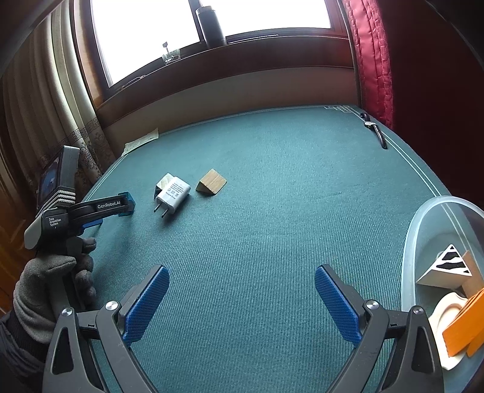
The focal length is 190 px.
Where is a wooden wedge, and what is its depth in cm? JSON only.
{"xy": [212, 183], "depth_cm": 24.5}
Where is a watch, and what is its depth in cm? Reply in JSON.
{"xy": [375, 130], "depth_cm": 26.8}
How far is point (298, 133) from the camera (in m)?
0.326
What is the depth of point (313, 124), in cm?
34.9
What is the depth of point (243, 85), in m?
0.479
